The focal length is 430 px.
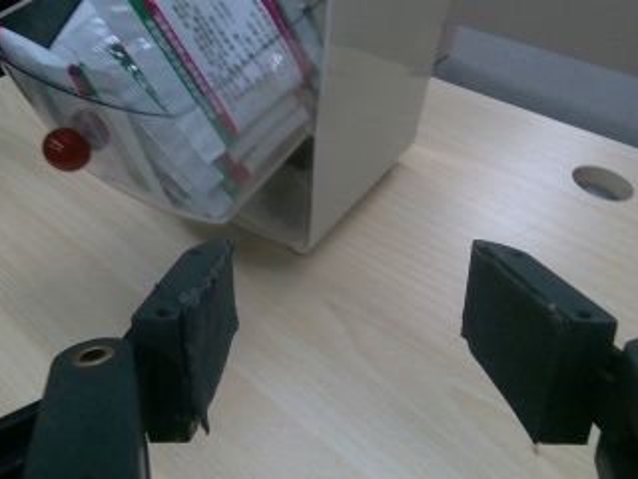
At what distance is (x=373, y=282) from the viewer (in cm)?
28.2

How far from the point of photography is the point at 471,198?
34.7cm

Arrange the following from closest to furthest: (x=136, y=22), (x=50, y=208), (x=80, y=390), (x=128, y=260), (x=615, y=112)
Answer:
(x=80, y=390) → (x=136, y=22) → (x=128, y=260) → (x=50, y=208) → (x=615, y=112)

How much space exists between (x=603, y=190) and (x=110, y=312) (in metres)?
0.408

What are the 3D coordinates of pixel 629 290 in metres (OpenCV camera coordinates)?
(0.206, 0.034, 0.290)

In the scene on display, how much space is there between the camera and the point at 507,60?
1976mm

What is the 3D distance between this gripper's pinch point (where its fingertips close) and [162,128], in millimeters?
85

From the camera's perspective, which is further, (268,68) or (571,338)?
(268,68)

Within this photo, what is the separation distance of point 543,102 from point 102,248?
72.79 inches

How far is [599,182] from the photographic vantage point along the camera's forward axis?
1.292 feet

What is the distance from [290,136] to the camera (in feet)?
0.634

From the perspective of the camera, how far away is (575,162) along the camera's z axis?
1.284ft

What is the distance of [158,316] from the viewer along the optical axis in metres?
0.069

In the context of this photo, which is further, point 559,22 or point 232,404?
point 559,22

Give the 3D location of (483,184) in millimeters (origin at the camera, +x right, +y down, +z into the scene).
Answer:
(136, -45, 362)

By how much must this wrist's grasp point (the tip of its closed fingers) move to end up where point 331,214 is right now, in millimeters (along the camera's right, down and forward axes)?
(2, -22, 165)

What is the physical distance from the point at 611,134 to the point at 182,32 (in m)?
1.844

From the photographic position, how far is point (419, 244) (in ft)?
1.012

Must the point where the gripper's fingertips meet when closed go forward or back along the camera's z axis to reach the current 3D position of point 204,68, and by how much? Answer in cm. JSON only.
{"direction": "forward", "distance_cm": 3.8}

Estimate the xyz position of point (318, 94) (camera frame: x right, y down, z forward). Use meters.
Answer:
(-0.001, -0.065, 0.195)

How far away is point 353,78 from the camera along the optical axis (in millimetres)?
216

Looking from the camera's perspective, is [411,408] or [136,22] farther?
[411,408]

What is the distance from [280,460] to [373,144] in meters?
0.192

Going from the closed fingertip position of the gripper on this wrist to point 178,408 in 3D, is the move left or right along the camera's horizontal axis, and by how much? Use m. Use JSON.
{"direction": "left", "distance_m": 0.030}

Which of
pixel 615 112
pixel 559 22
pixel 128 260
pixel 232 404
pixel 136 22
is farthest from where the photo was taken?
pixel 615 112

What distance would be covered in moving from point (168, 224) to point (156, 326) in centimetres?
25.6
